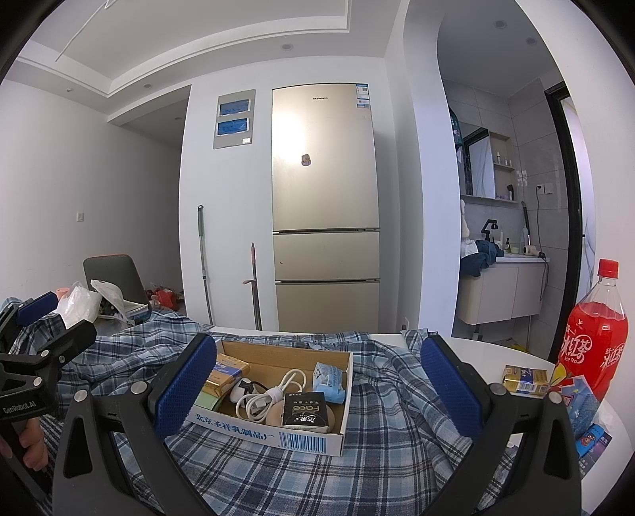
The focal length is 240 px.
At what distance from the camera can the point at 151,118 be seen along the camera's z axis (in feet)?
6.730

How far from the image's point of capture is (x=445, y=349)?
0.276 feet

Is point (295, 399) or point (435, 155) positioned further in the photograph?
point (435, 155)

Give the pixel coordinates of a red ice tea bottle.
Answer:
(595,334)

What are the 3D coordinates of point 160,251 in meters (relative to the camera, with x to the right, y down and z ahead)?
(-2.229, -0.202, 2.985)

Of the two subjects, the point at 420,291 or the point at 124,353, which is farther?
the point at 420,291

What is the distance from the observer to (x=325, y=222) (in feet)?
3.852

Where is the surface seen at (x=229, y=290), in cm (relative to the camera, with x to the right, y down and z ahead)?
(-67.5, 19.5, 179.8)

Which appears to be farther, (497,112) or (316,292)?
(497,112)

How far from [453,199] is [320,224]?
2.511ft

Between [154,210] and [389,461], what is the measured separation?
3.649 meters

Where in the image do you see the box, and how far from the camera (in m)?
(306, 437), 0.203 m

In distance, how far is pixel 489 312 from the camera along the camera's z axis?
1236 mm

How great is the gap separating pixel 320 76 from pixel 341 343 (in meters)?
1.970

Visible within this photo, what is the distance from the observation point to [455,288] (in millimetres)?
1246

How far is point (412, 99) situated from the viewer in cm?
111.7

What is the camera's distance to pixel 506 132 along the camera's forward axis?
4.663ft

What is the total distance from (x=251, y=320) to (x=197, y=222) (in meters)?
0.882

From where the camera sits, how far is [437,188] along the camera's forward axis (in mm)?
1176
